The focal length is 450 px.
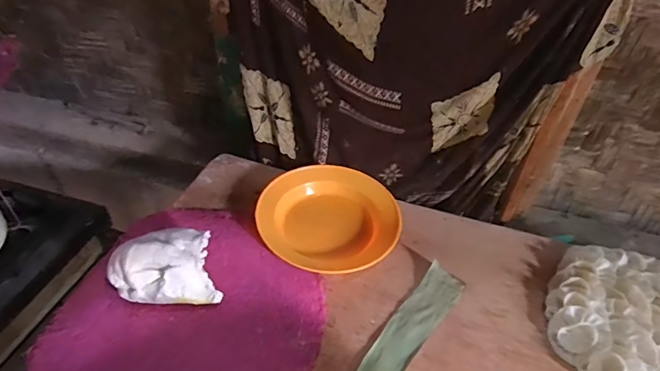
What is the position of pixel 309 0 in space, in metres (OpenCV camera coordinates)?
(-0.028, -0.253, 0.599)

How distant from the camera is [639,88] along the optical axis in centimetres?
69.8

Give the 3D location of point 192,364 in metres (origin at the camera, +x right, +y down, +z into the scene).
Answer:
(-0.164, 0.213, 0.551)

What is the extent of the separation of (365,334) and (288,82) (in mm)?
394

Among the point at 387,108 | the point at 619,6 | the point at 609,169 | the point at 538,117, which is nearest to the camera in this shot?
the point at 619,6

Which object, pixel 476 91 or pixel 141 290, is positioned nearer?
pixel 141 290

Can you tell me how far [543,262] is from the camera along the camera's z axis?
686 millimetres

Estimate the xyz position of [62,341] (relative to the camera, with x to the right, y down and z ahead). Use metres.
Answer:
(-0.323, 0.187, 0.561)

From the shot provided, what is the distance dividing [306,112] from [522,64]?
0.335 meters

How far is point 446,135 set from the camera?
0.698m

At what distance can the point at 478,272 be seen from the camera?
67.4 centimetres

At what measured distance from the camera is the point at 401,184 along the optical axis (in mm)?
778

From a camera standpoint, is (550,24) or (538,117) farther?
(538,117)

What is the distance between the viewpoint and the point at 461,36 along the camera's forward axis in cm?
58.4

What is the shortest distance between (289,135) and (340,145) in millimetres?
92

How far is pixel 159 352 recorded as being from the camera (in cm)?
55.8

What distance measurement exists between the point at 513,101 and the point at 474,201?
18.9 centimetres

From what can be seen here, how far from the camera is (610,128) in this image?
29.85 inches

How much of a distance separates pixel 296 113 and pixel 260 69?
0.310 feet

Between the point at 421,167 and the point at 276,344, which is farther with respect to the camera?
the point at 421,167

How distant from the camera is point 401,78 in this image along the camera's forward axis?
650 mm

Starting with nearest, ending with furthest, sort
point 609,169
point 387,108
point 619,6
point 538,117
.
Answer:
point 619,6, point 538,117, point 387,108, point 609,169

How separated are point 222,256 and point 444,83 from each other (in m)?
0.407
